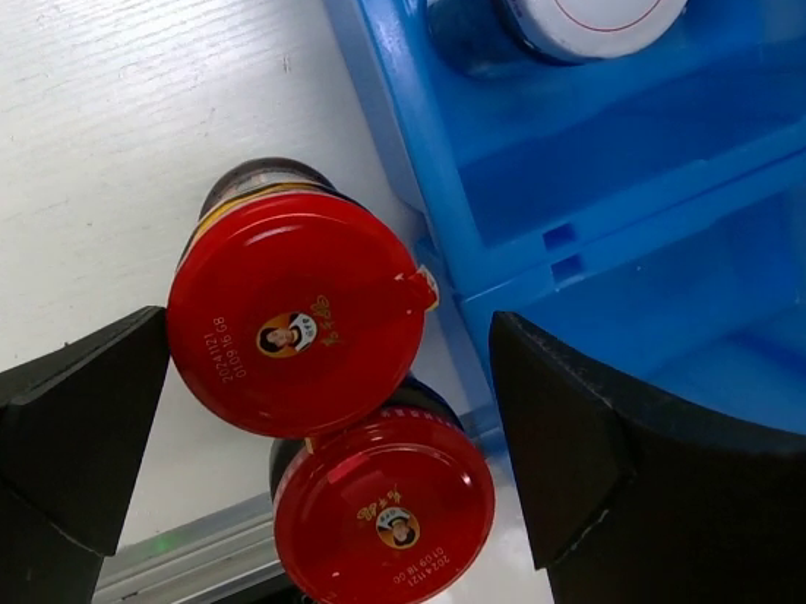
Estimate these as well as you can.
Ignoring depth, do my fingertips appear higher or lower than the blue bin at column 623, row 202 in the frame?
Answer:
The fingertips are lower in the frame.
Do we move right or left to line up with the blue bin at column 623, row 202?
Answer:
Relative to my fingers, the blue bin at column 623, row 202 is on my right.
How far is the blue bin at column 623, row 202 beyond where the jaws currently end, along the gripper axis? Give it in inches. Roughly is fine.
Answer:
Along the tool axis, the blue bin at column 623, row 202 sits beyond the tool tip by 2 inches.
